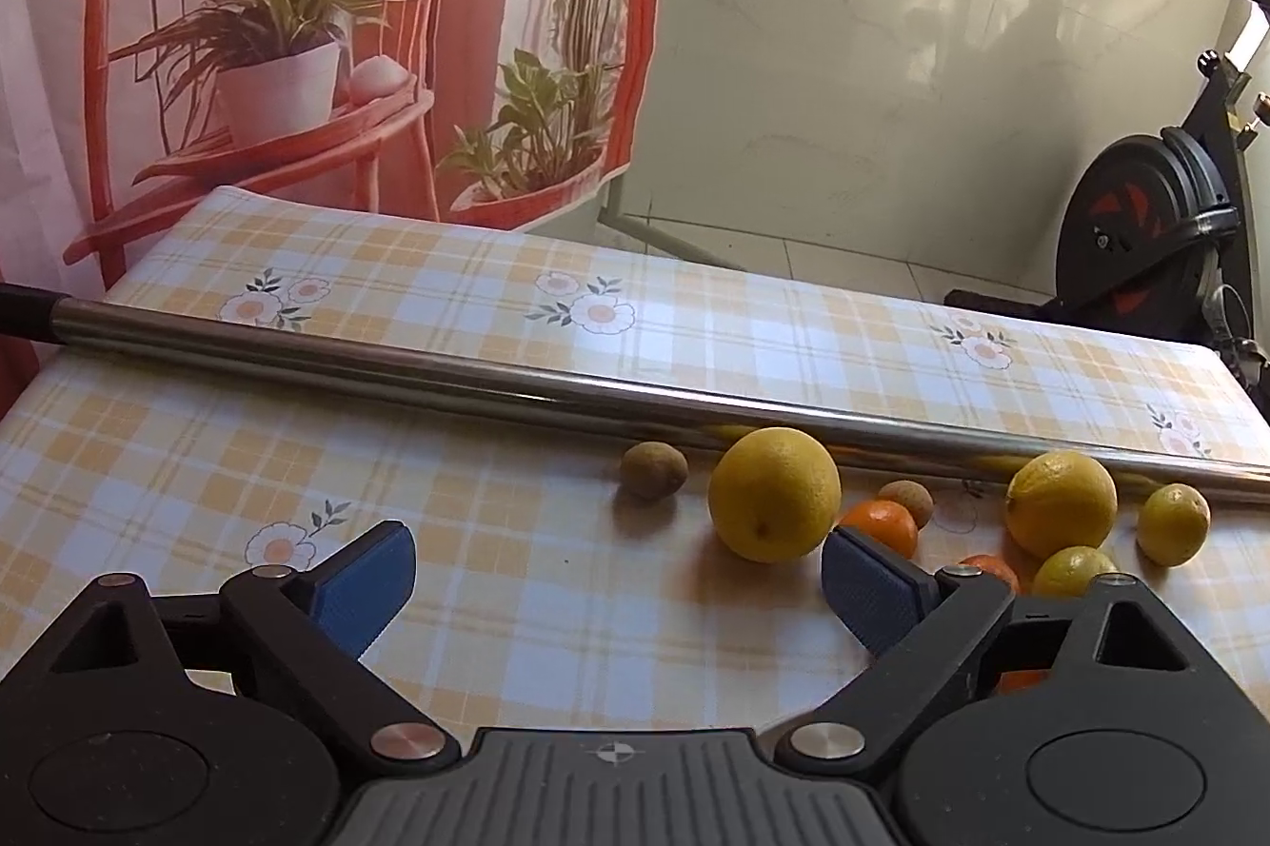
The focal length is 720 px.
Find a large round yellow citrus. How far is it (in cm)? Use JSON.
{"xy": [775, 491], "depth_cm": 27.7}
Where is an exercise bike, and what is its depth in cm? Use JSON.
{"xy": [1156, 250], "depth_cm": 96.5}
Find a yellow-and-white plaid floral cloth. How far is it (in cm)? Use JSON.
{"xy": [564, 602], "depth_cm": 27.7}
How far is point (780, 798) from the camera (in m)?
0.053
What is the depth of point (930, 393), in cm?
40.9
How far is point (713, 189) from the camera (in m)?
1.429
